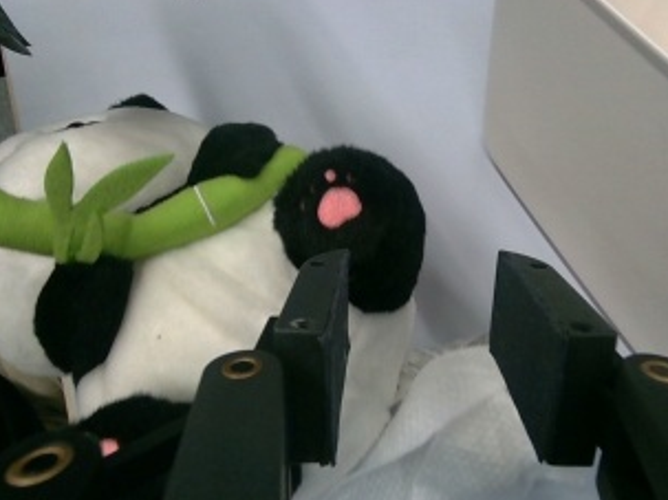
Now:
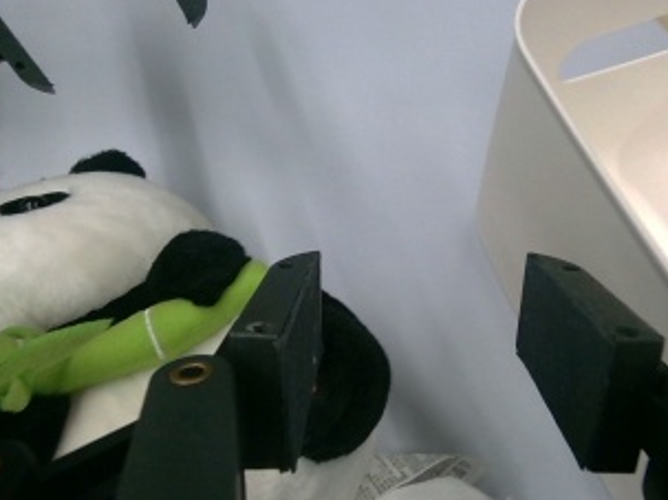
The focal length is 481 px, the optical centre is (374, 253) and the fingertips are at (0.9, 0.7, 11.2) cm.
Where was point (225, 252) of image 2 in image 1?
[261, 133]
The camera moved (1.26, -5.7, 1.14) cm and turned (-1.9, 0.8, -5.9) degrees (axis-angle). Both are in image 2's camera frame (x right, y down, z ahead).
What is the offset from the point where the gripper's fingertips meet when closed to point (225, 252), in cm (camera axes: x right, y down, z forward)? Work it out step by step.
Match in image 1: (261, 133)
Lens distortion: small
Corrected for the turn = (261, 133) rotated by (1.9, -0.8, 5.9) degrees = (267, 104)
Shift in y = 104 - 252 = -148 px
Pixels from centre = 104 - 253 = -149 px
Depth = (focal length × move down - pixels from centre × move ahead) / shift = (481 × (-5.7) - (-149) × 1.14) / (-148) = (-2741.7 - (-169.86)) / (-148) = -2571.84 / (-148) = 17.4 cm
Right of the camera = (x - centre x) × depth / focal length = (225 - 374) × 17.4 / 481 = -5.4 cm
Down from the camera = (y - centre y) × depth / focal length = (252 - 253) × 17.4 / 481 = 0.0 cm
From the fingertips = (right, down, depth) - fingertips = (-5.4, 0.0, 17.4) - (0.9, 0.7, 11.2) = (-6.3, -0.7, 6.2) cm
If I closed now, would that point be between the fingertips? no
